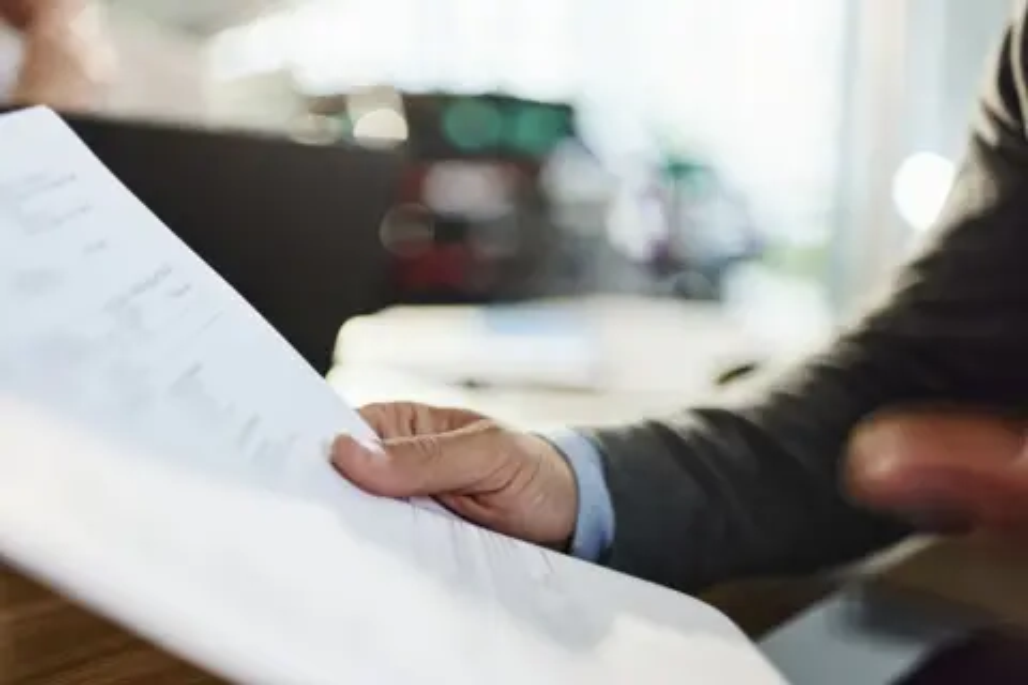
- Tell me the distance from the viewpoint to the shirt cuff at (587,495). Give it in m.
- 1.369 m, roughly.
